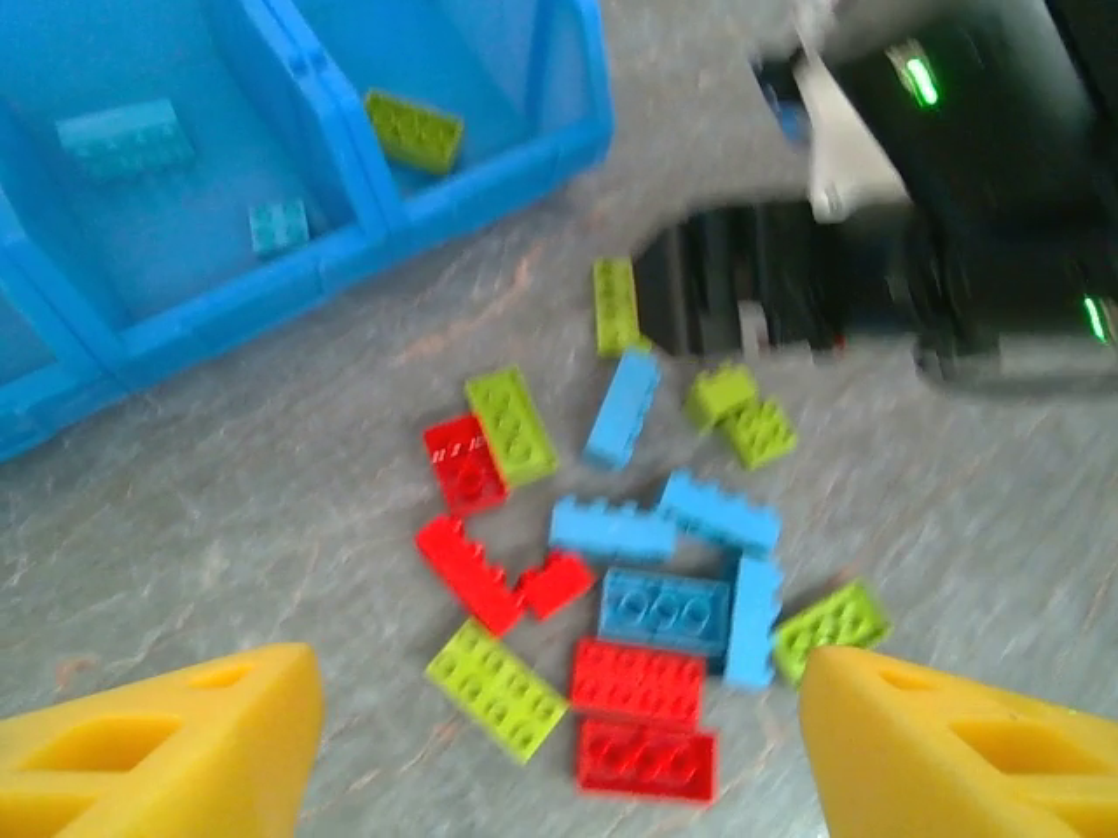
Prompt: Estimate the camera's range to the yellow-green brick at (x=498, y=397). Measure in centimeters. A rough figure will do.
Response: 39 centimeters.

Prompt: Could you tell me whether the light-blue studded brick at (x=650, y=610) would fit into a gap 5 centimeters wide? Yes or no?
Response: Yes.

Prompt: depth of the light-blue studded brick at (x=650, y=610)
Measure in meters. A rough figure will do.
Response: 0.34 meters.

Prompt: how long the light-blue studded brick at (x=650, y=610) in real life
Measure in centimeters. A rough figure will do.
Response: 6 centimeters.

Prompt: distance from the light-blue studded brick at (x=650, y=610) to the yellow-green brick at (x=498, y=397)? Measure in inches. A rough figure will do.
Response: 6 inches.

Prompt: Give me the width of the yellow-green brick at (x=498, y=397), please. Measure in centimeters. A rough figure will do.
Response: 3 centimeters.

